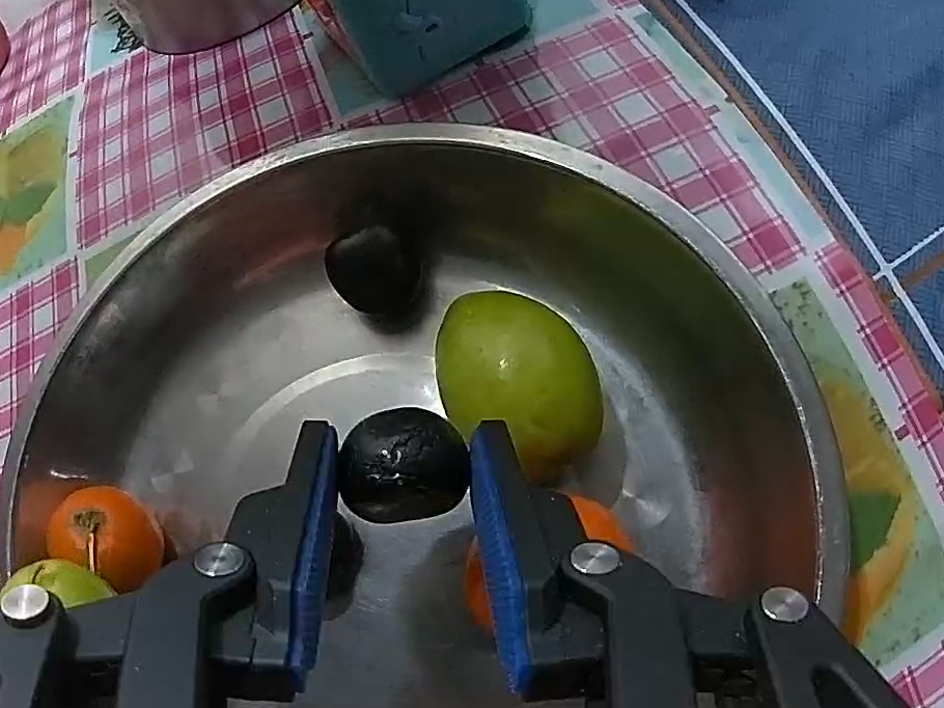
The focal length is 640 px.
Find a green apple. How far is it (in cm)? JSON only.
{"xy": [511, 361], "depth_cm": 14.4}
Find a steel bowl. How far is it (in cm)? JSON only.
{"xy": [177, 389], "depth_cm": 20.1}
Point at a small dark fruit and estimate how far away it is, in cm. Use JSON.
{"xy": [401, 464], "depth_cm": 11.0}
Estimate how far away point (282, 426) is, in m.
0.190
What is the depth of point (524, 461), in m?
0.141
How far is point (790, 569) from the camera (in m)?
0.112
